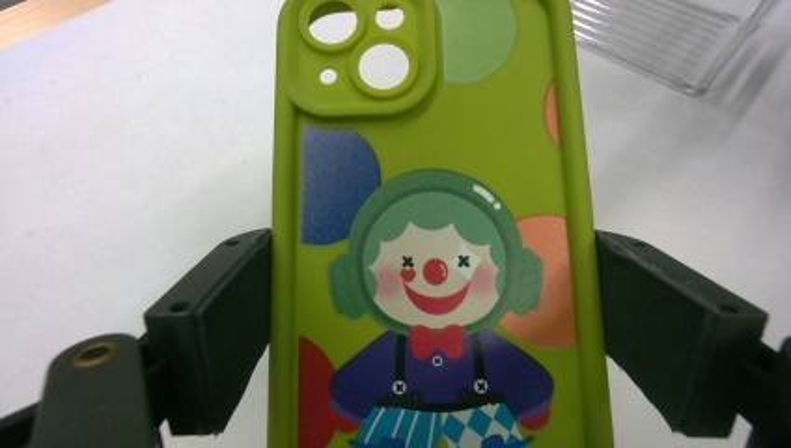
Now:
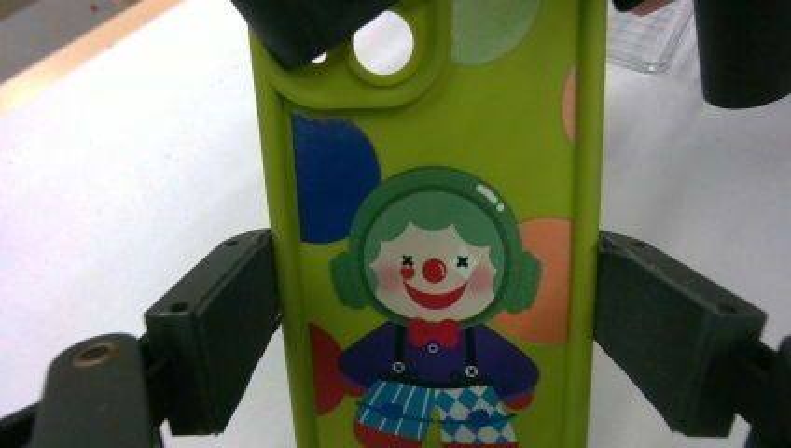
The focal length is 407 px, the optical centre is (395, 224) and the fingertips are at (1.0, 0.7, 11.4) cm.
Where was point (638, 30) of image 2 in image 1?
[680, 54]
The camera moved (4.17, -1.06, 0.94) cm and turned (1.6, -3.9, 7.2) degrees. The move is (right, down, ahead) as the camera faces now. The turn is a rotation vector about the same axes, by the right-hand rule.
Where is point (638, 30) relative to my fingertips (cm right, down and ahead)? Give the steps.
In image 1: (680, 54)
Lens distortion: small
Corrected for the turn = (680, 54) rotated by (-1.6, 3.9, -7.2) degrees = (695, 22)
Disparity in x = 695 - 638 = 57 px
Pixels from centre = 695 - 395 = 300 px
Depth = (focal length * move right - pixels from centre * move ahead) / disparity = (407 * 4.17 - 300 * 0.94) / 57 = (1697.19 - 282) / 57 = 1415.19 / 57 = 24.8 cm
Right of the camera ≈ 15.0 cm
Down from the camera ≈ -12.0 cm
From the fingertips = (right, down, depth) - fingertips = (15.0, -12.0, 24.8) - (1.0, 0.7, 11.4) = (14.0, -12.7, 13.4) cm
Would the fingertips close on that exact spot? no
